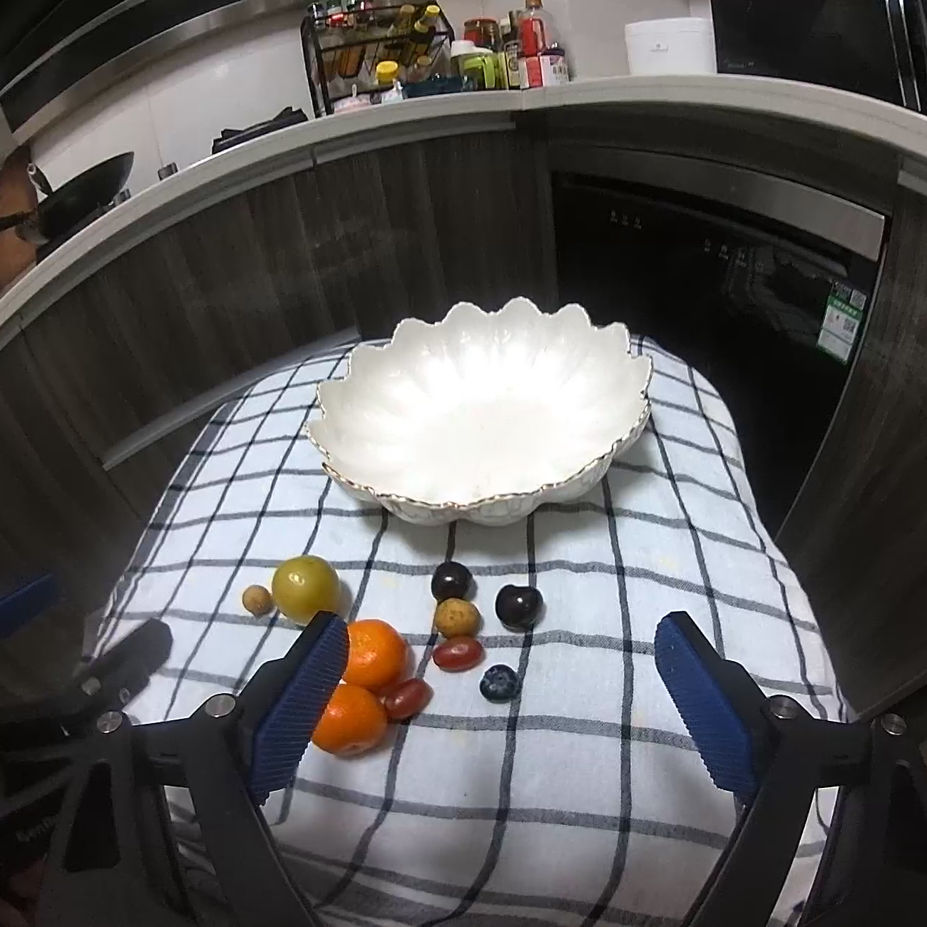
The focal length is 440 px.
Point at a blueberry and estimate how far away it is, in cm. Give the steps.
Location: (516, 603)
Endpoints: (494, 605), (540, 610)
Size in the image = sqrt((540 - 494)^2 + (610 - 605)^2) = 46 px
Physical size ≈ 2.7 cm
Depth = focal length * physical size / size in the image = 440 * 2.7 / 46 = 25.8 cm
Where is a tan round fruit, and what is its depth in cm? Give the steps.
Location: (457, 619)
Endpoints: (433, 618), (479, 618)
Size in the image = 479 - 433 = 46 px
Physical size ≈ 2.7 cm
Depth = focal length * physical size / size in the image = 440 * 2.7 / 46 = 25.8 cm
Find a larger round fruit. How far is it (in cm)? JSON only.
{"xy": [306, 587], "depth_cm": 25.5}
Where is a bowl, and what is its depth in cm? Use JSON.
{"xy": [480, 416], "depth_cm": 40.6}
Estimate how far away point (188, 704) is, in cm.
22.9
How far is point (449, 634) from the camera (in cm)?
25.4
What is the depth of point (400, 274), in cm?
69.4
